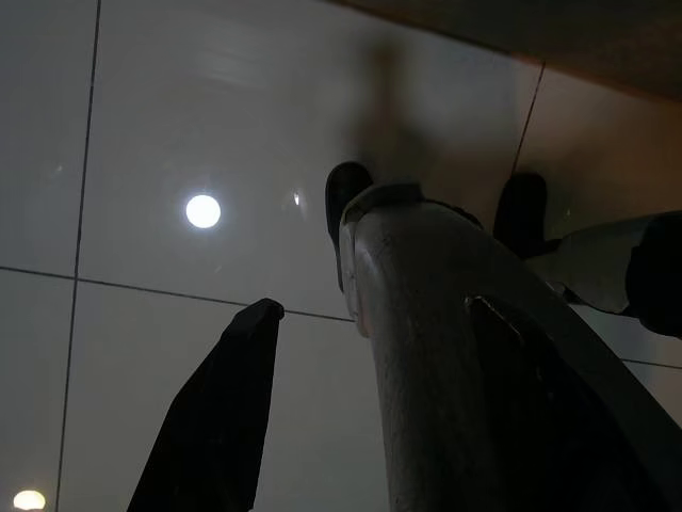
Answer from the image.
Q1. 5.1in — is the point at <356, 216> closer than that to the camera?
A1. No.

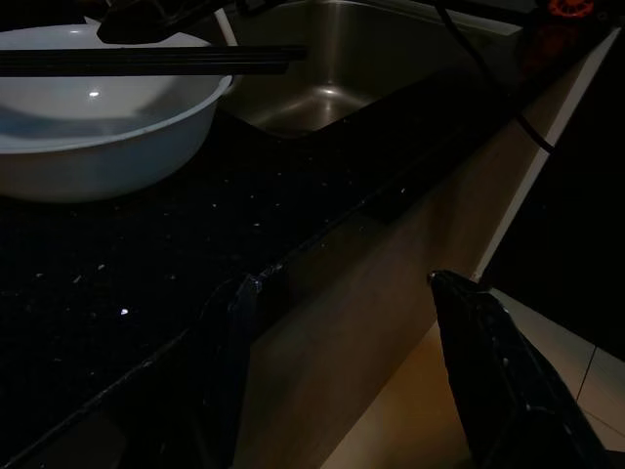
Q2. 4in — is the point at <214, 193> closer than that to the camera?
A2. No.

